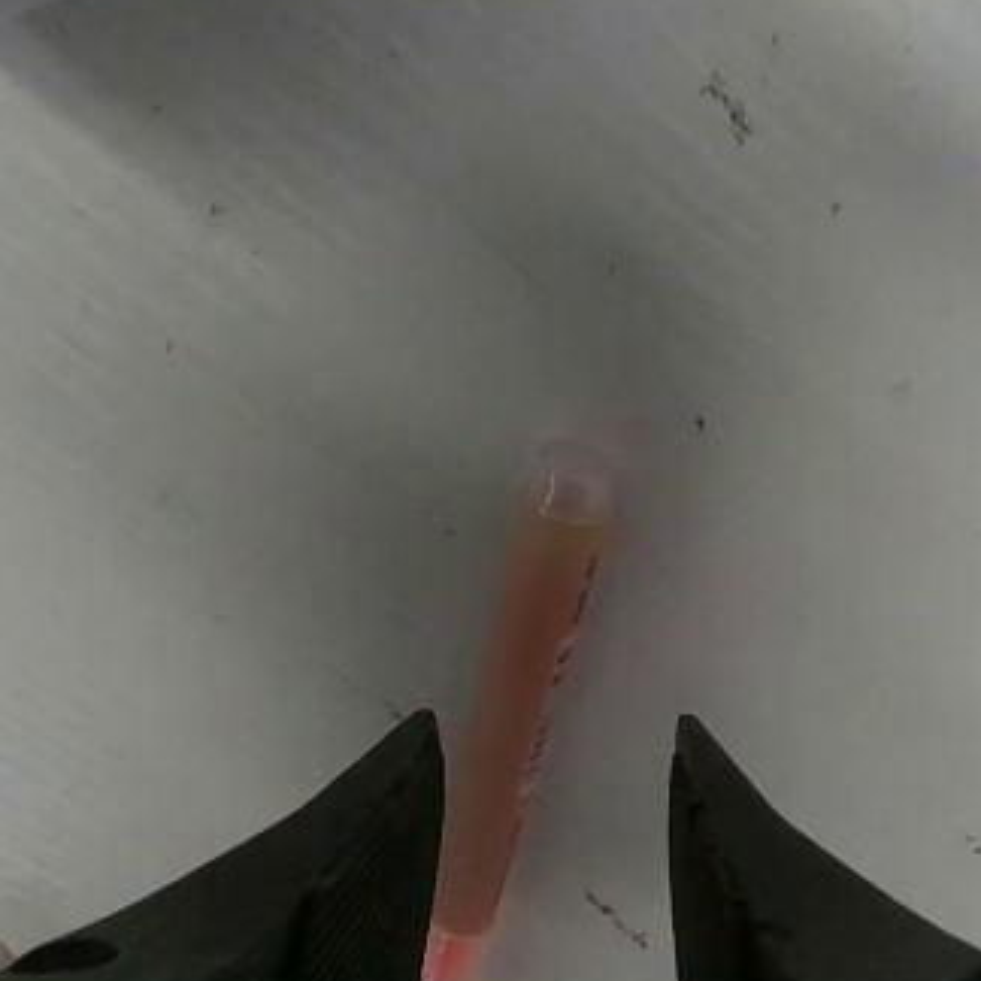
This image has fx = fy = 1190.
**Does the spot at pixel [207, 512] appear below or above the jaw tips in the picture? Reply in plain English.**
The spot at pixel [207, 512] appears above the jaw tips in the picture.

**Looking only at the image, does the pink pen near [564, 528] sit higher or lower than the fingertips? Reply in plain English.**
In the image, the pink pen near [564, 528] appears higher than the fingertips.

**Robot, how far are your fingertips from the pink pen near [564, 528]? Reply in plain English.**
approx 1.1 in

